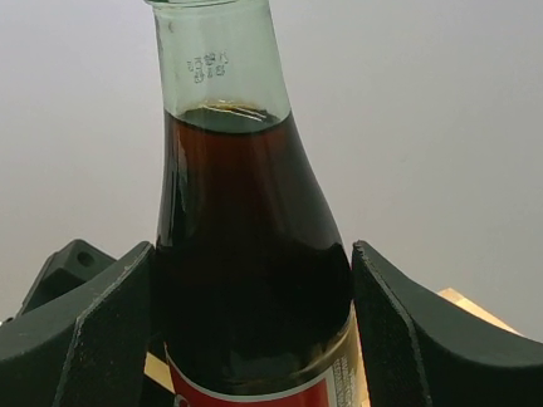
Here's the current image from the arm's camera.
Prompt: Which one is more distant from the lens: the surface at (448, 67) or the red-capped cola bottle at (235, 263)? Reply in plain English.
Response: The more distant is the surface at (448, 67).

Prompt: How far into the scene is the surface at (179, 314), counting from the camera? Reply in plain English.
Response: Close to 135 millimeters.

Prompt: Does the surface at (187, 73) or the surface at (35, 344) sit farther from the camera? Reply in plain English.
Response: That would be the surface at (187, 73).

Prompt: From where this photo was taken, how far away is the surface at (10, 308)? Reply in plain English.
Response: Estimated at 887 millimeters.

